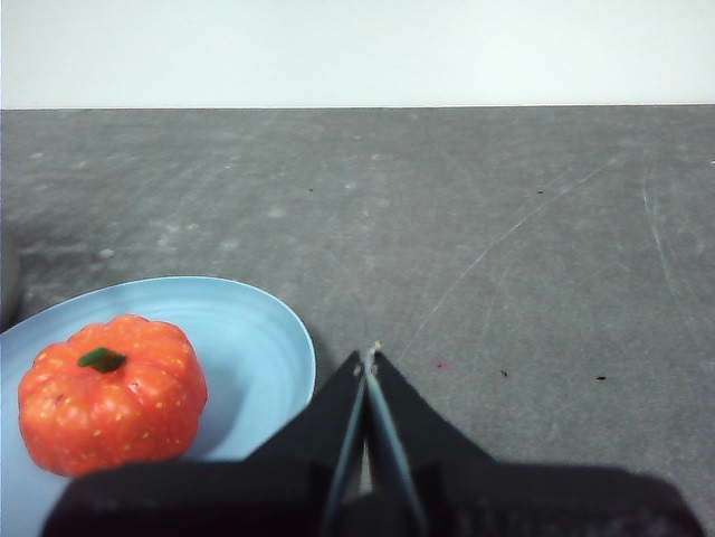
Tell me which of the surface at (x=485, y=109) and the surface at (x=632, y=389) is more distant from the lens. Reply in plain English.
Probably the surface at (x=485, y=109).
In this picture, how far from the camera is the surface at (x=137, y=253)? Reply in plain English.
I'd say 41.6 centimetres.
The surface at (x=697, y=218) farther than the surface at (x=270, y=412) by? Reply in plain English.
15.8 centimetres behind.
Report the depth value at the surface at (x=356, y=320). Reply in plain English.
Roughly 33.4 centimetres.
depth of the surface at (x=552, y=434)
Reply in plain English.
25.5 centimetres, roughly.
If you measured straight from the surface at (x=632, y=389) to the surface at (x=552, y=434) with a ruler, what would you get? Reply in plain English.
They're about 5.9 centimetres apart.
